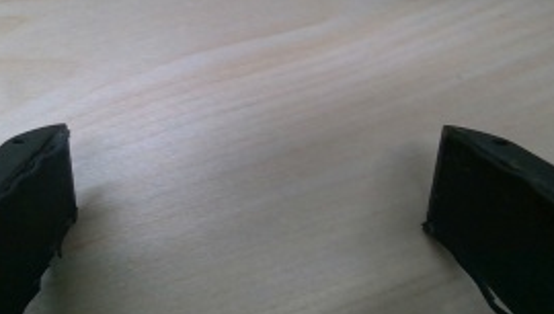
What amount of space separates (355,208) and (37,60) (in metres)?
0.093

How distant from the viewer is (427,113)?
12.2 centimetres

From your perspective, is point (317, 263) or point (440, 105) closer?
point (317, 263)

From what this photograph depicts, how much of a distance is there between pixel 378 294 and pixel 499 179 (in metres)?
0.037

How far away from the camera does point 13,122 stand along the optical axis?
0.107 meters

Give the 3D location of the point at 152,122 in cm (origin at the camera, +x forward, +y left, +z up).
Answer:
(11.2, 3.2, 0.9)

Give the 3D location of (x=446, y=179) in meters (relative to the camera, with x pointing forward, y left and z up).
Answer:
(0.092, -0.032, -0.004)

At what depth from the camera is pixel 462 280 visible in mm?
105

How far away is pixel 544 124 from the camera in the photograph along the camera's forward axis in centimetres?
12.5

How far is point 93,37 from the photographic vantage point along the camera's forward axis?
12.0 centimetres

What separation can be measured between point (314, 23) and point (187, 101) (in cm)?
4.5

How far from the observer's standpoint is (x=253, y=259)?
10.1cm

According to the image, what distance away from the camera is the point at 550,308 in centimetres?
7.1

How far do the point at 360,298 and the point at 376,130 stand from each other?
0.042 meters

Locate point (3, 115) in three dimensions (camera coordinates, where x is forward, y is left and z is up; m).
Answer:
(0.107, 0.071, 0.011)

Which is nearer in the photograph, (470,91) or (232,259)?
(232,259)

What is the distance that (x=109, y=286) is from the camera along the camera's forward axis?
3.71 inches

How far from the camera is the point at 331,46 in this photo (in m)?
0.129

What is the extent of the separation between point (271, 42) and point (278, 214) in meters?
0.051
